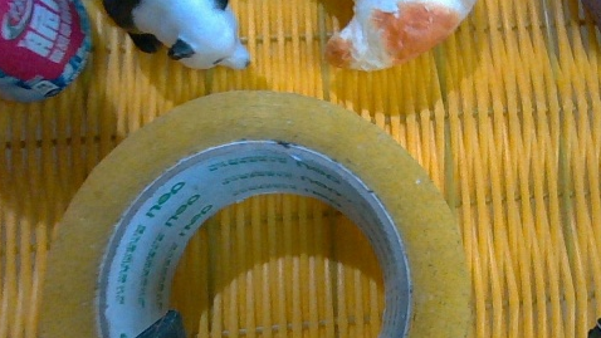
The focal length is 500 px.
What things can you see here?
a roll of tape, a black and white animal figurine, an orange and white object, and a red round item with white lettering
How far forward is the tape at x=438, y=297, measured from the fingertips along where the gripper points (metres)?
0.023 m
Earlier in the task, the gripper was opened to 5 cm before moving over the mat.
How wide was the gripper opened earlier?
5 cm
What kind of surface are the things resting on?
a yellow woven, slatted mat
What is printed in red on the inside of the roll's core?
The printing inside the core is green, not red.
